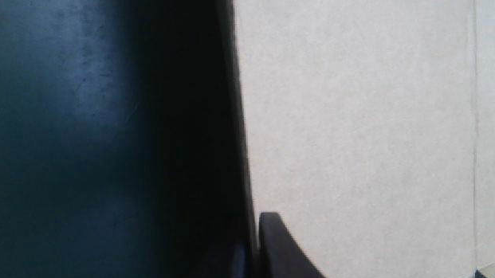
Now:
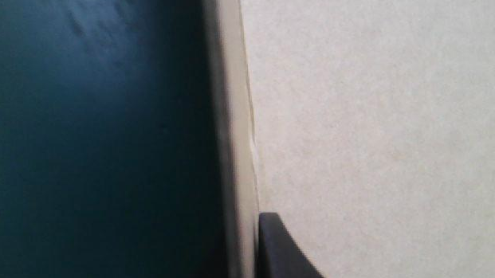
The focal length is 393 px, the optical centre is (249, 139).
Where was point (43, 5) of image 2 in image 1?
out of view
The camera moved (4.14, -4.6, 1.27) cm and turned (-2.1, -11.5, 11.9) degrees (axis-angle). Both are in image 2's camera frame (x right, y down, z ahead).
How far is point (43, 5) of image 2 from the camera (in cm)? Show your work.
Match in image 1: out of view, so can't triangulate
Depth by eye: about 15.2 cm
